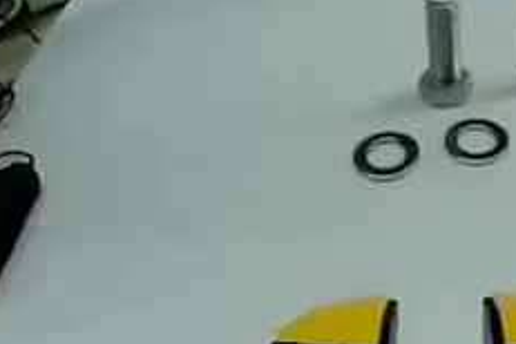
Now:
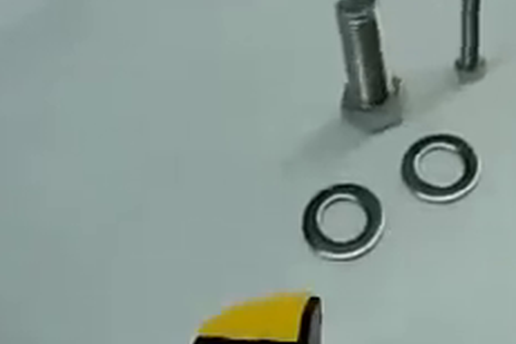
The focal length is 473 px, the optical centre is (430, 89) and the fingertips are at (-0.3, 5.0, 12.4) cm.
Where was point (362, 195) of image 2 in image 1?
[407, 143]
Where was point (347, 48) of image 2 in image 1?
[429, 34]
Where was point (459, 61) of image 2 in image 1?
out of view
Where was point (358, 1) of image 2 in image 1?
out of view
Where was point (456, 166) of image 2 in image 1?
[489, 143]
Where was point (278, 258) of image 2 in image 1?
[325, 170]
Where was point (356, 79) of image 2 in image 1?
[433, 63]
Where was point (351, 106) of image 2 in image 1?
[425, 83]
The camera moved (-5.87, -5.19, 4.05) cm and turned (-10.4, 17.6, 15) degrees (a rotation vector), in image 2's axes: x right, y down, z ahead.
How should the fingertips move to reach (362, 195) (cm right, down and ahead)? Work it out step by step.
Same point in image 1: (407, 143)
Lens distortion: small
Without the rotation = (407, 143) rotated by (10.4, -17.6, -15) degrees = (261, 82)
Shift in y = 82 − 195 = -113 px
Pixels from centre = 82 − 89 = -7 px
Depth = (focal length × move down − pixels from centre × move ahead) ÷ shift = (473 × (-5.19) − (-7) × 4.05) ÷ (-113) = (-2454.87 − (-28.35)) ÷ (-113) = -2426.52 ÷ (-113) = 21.5 cm
Right of the camera ≈ -3.2 cm
Down from the camera ≈ 4.9 cm
From the fingertips = (right, down, depth) − fingertips = (-3.2, 4.9, 21.5) − (-0.3, 5.0, 12.4) = (-2.9, -0.1, 9.1) cm
Between the fingers? no
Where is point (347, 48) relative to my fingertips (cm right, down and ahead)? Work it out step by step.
Same point in image 1: (429, 34)
Lens distortion: small
Without the rotation = (429, 34) rotated by (10.4, -17.6, -15) degrees = (249, -39)
Shift in x = 249 − 347 = -98 px
Pixels from centre = 249 − 430 = -181 px
Depth = (focal length × move right − pixels from centre × move ahead) ÷ shift = (473 × (-5.87) − (-181) × 4.05) ÷ (-98) = (-2776.51 − (-733.05)) ÷ (-98) = -2043.46 ÷ (-98) = 20.9 cm
Right of the camera = (x − centre x) × depth ÷ focal length = (347 − 430) × 20.9 ÷ 473 = -3.7 cm
Down from the camera = (y − centre y) × depth ÷ focal length = (48 − 89) × 20.9 ÷ 473 = -1.8 cm
From the fingertips = (right, down, depth) − fingertips = (-3.7, -1.8, 20.9) − (-0.3, 5.0, 12.4) = (-3.4, -6.8, 8.5) cm
Between the fingers? no
